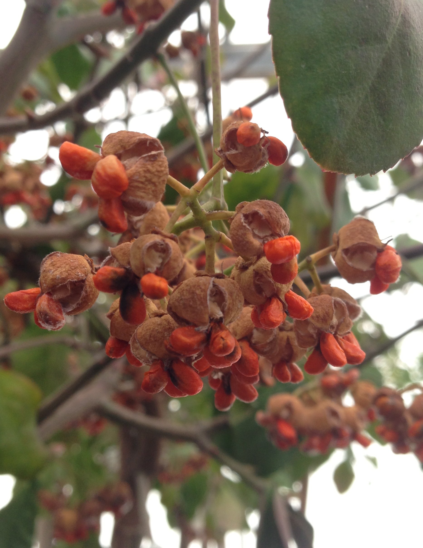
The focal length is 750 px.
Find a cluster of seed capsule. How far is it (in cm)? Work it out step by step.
Position in the image: (199, 299)
Opposite edges: (49, 255), (350, 324)
Apparent span = sqrt((350 - 49)^2 + (324 - 255)^2) = 309 px
Actual span: about 4.1 cm
Depth = focal length * actual span / apparent span = 750 * 4.1 / 309 = 10.0 cm
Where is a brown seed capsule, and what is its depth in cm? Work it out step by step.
Position in the image: (139, 168)
Opposite edges: (129, 132), (150, 207)
Apparent span = sqrt((150 - 129)^2 + (207 - 132)^2) = 78 px
Actual span: about 1.0 cm
Depth = focal length * actual span / apparent span = 750 * 1.0 / 78 = 9.6 cm
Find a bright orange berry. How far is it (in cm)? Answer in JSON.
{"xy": [109, 177], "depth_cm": 9.3}
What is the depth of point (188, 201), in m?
0.10
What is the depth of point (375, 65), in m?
0.10
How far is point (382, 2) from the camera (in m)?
0.10
